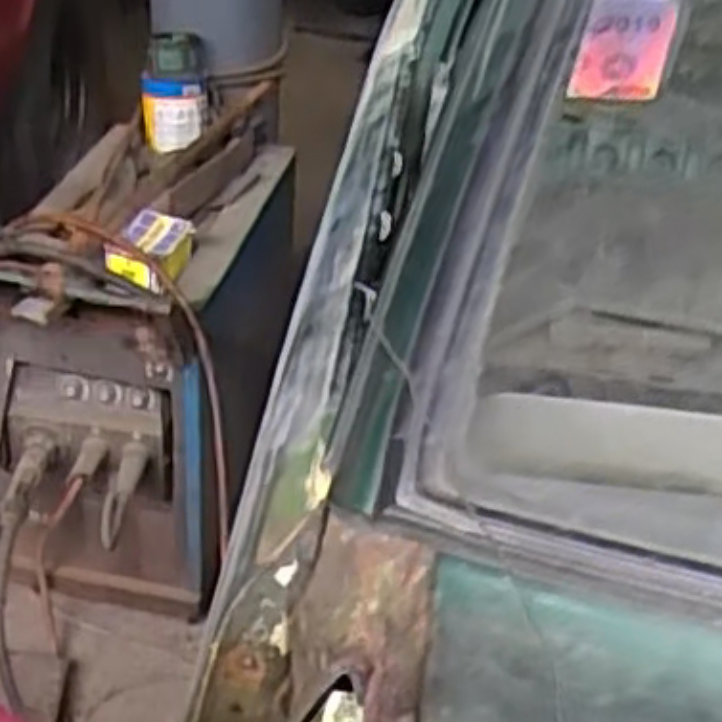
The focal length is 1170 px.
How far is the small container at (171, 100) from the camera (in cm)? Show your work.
Endpoints: (174, 32), (174, 153)
Actual size: about 18.9 cm
Size in pixels = 153 - 32 = 121 px
Depth = focal length * actual size / size in pixels = 1170 * 18.9 / 121 = 182.8 cm
